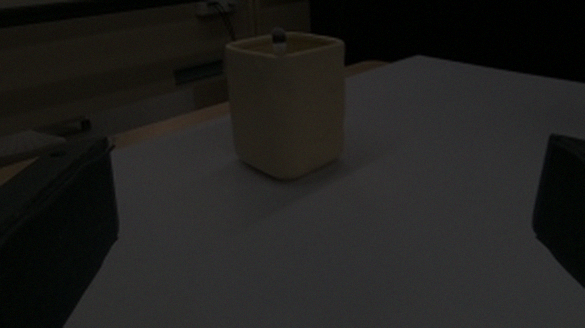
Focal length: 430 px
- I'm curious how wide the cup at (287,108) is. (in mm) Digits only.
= 98
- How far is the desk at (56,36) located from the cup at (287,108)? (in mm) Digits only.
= 1235
